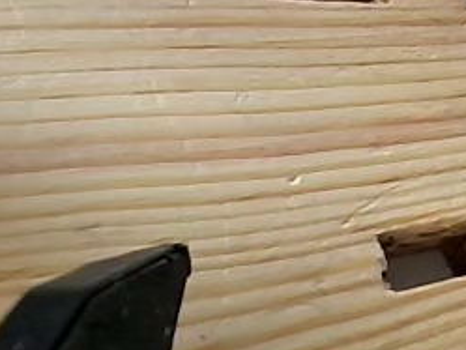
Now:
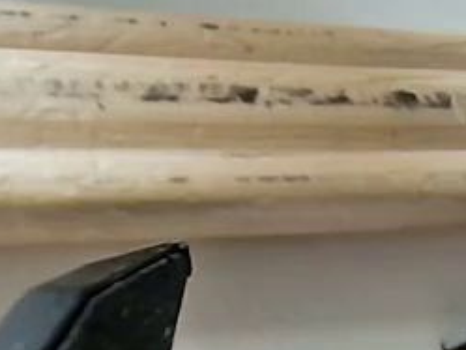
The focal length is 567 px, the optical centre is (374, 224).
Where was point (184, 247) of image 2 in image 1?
on the gripper
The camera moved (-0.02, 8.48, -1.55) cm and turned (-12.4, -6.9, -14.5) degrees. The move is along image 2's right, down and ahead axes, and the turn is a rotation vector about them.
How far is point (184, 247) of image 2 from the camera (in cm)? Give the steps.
In image 1: it moves with the camera, so can't triangulate
Depth by eye ≈ 9.4 cm
